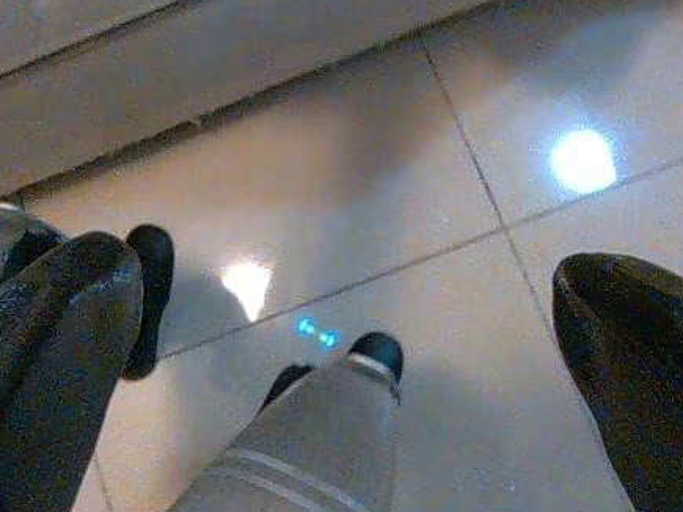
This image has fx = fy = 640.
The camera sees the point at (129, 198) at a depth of 76 centimetres.
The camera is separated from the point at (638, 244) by 75 centimetres.
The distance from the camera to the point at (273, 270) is 75 centimetres.
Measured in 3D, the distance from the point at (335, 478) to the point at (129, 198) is 62 centimetres.
